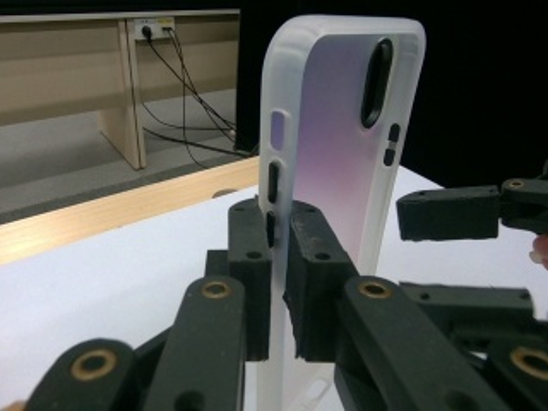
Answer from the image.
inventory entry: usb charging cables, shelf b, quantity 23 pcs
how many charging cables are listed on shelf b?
23 pcs
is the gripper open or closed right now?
it's mostly closed, with its fingers pinched around something thin.
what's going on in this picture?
a black gripper is holding a translucent phone case upright over a white tabletop, with a desk and some cables in the background.
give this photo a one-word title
grip
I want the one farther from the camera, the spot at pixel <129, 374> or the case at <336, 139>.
the case at <336, 139>
